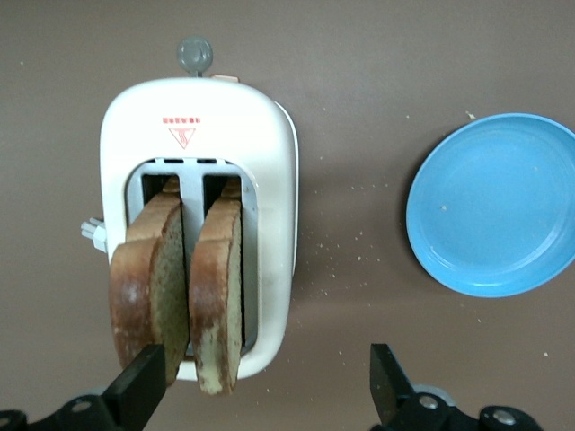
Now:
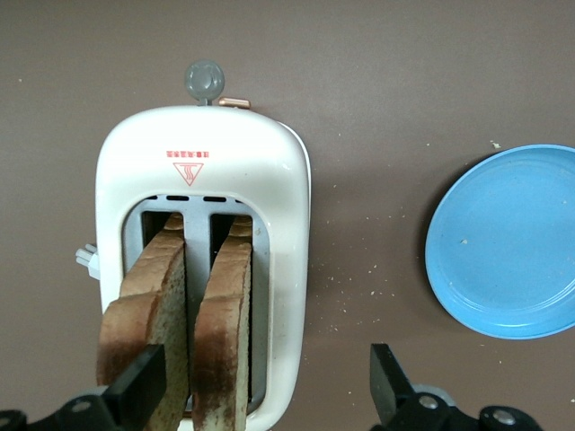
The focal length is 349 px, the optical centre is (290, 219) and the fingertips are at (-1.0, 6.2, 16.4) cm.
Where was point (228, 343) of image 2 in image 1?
[219, 273]
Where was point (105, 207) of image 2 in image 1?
[109, 171]
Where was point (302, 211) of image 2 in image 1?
[287, 171]
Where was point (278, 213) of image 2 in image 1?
[264, 172]
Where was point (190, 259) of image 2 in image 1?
[186, 216]
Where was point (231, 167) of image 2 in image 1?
[220, 131]
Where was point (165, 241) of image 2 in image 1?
[164, 200]
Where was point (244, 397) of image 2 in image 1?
[238, 335]
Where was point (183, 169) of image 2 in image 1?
[178, 133]
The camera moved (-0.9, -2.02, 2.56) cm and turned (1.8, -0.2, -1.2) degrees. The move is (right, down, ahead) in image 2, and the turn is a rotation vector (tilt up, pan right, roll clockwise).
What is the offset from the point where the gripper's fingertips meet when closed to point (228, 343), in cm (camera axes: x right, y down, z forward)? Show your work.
In image 1: (219, 273)
Lens distortion: small
With the camera's turn undone = (219, 273) rotated by (-1.8, 0.2, 1.2) degrees = (219, 283)
Parallax in y = 283 - 343 = -60 px
Pixels from centre = 283 - 219 = 64 px
Depth = (focal length * move down - pixels from centre * move ahead) / parallax = (349 * (-2.02) - 64 * 2.56) / (-60) = (-704.98 - 163.84) / (-60) = -868.82 / (-60) = 14.5 cm
Right of the camera = (x - centre x) * depth / focal length = (228 - 290) * 14.5 / 349 = -2.6 cm
Down from the camera = (y - centre y) * depth / focal length = (343 - 219) * 14.5 / 349 = 5.2 cm
Offset = (right, down, depth) - fingertips = (-2.6, 5.2, 14.5) - (-1.0, 6.2, 16.4) = (-1.6, -1.0, -1.9) cm
Would the fingertips close on that exact spot? maybe
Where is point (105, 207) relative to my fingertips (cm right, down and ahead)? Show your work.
In image 1: (109, 171)
Lens distortion: small
With the camera's turn undone = (109, 171) rotated by (-1.8, 0.2, 1.2) degrees = (112, 178)
Parallax in y = 178 - 207 = -29 px
Pixels from centre = 178 - 219 = -41 px
Depth = (focal length * move down - pixels from centre * move ahead) / parallax = (349 * (-2.02) - (-41) * 2.56) / (-29) = (-704.98 - (-104.96)) / (-29) = -600.02 / (-29) = 20.7 cm
Right of the camera = (x - centre x) * depth / focal length = (105 - 290) * 20.7 / 349 = -11.0 cm
Down from the camera = (y - centre y) * depth / focal length = (207 - 219) * 20.7 / 349 = -0.7 cm
Offset = (right, down, depth) - fingertips = (-11.0, -0.7, 20.7) - (-1.0, 6.2, 16.4) = (-10.0, -6.9, 4.3) cm
Would the fingertips close on that exact spot? no
